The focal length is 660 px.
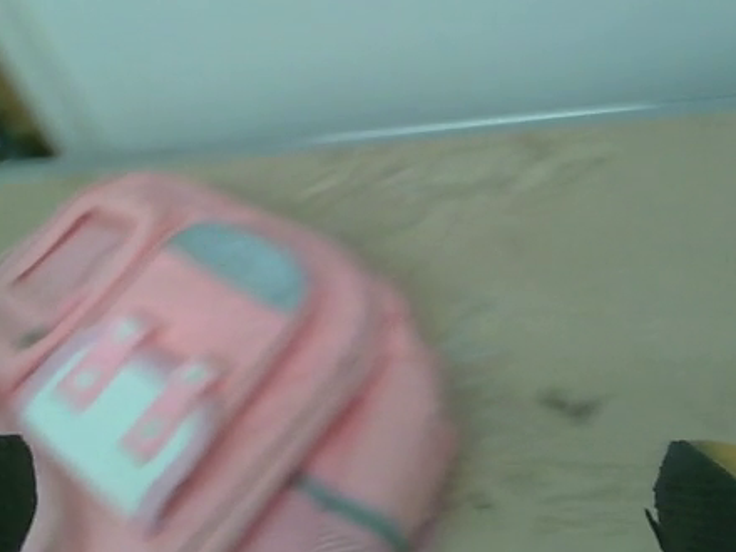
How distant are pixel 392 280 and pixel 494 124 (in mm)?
193

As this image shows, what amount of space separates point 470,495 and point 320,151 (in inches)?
14.05

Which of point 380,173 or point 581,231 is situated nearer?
point 581,231

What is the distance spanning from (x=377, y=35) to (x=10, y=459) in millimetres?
577

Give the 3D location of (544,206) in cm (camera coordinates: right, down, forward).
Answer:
(12.9, -5.2, 48.8)

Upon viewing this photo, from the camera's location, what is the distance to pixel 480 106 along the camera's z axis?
64.4cm

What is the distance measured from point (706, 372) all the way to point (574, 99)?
1.080ft

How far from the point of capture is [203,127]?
731 mm

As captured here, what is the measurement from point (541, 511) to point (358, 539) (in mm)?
98

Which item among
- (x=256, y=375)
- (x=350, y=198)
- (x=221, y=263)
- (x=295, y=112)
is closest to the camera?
(x=256, y=375)

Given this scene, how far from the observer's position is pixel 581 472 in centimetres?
34.8

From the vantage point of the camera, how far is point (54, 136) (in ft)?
2.586

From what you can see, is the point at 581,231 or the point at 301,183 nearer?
the point at 581,231

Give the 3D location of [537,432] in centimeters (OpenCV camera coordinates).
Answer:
(9.2, 8.4, 36.9)

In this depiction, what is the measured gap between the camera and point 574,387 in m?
0.382

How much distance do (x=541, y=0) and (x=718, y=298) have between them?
29.6cm

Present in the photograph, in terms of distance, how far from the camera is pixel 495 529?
1.109ft

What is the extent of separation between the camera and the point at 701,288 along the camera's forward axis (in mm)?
409

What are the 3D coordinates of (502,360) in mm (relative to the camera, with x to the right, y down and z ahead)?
(81, 50, 405)

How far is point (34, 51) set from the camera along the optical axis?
2.280 ft

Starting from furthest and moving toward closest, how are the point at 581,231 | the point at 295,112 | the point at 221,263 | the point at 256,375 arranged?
the point at 295,112, the point at 581,231, the point at 221,263, the point at 256,375

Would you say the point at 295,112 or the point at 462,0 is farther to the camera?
the point at 295,112

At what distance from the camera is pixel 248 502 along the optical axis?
1.017ft
